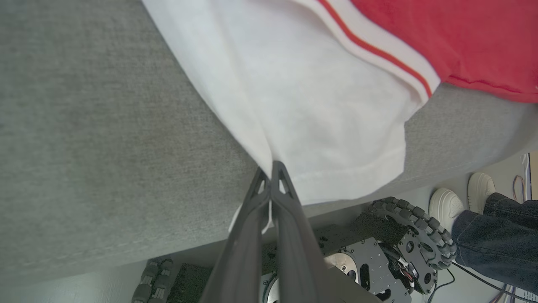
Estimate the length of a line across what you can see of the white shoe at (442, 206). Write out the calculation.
True size ~ 12.3 cm
Edge pixels: (430, 199), (458, 215)
Apparent size = sqrt((458 - 430)**2 + (215 - 199)**2) = 32 px
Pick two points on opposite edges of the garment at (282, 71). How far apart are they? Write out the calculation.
True size ~ 6.1 cm
Edge pixels: (238, 140), (317, 17)
Apparent size = sqrt((317 - 238)**2 + (140 - 17)**2) = 146 px
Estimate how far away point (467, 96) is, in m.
0.149
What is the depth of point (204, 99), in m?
0.084
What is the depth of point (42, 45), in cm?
6.5
